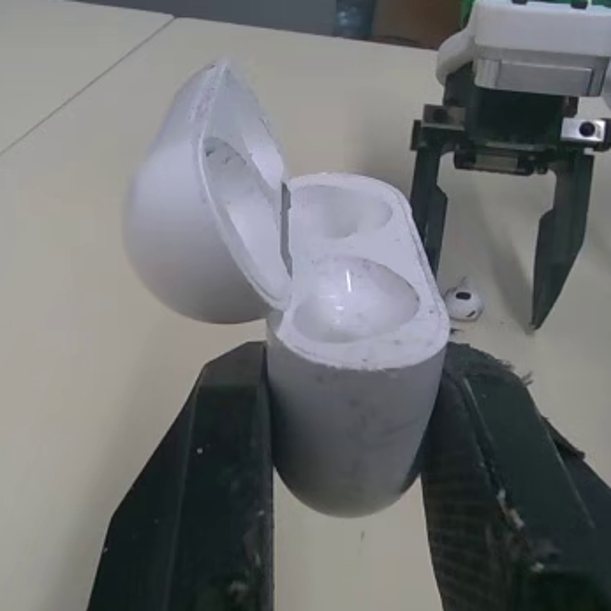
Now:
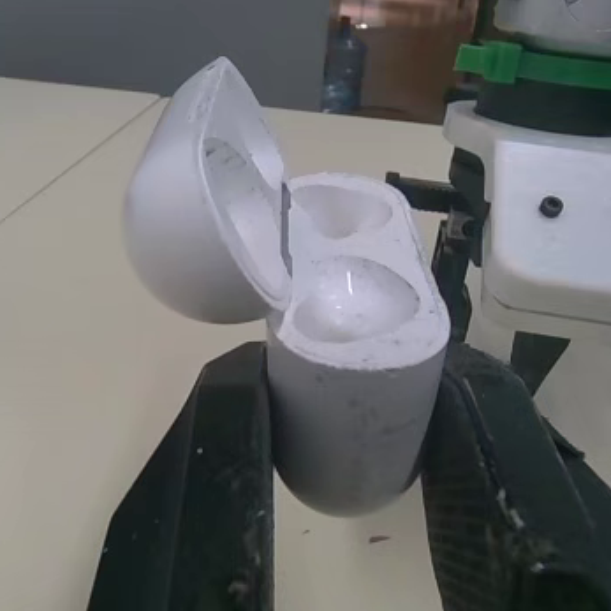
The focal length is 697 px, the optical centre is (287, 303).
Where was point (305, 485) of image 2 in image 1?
on the gripper
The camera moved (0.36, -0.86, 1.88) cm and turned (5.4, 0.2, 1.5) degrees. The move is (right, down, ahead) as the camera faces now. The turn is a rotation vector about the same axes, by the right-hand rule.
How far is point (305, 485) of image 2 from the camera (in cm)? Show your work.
Same point in image 1: it moves with the camera, so can't triangulate
Depth ≈ 8.2 cm
